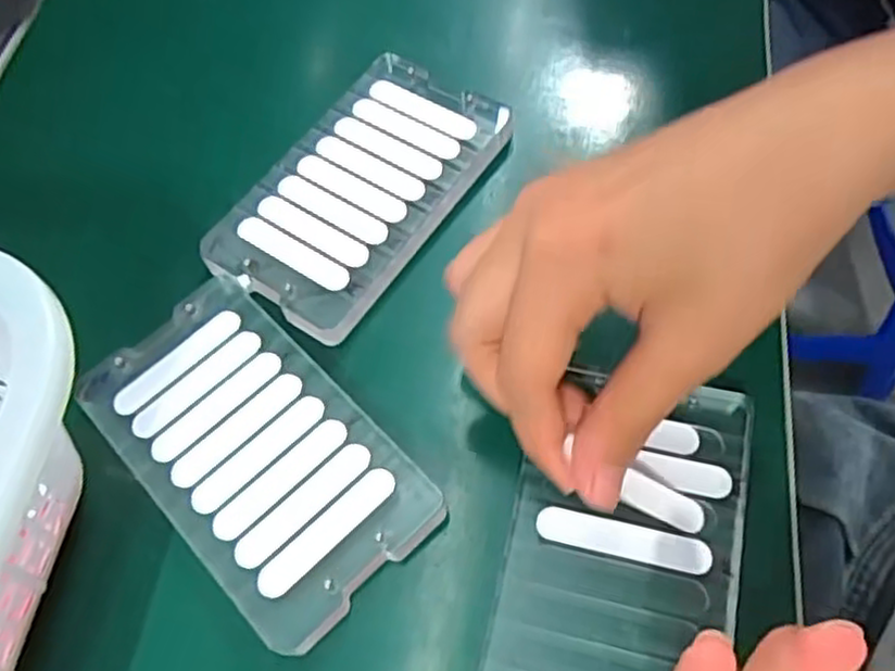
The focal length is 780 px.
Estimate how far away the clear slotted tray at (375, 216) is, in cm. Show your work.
Edge pixels: (476, 93), (286, 319)
Actual size ≈ 11.8 cm
Size in the image = √((476 - 286)² + (319 - 93)²) = 295 px
Distance from the camera = focal length · actual size / size in the image = 780 · 11.8 / 295 = 31.2 cm
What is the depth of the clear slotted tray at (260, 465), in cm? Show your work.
Edge pixels: (105, 358), (349, 611)
Actual size ≈ 11.8 cm
Size in the image = √((349 - 105)² + (611 - 358)²) = 351 px
Distance from the camera = focal length · actual size / size in the image = 780 · 11.8 / 351 = 26.2 cm
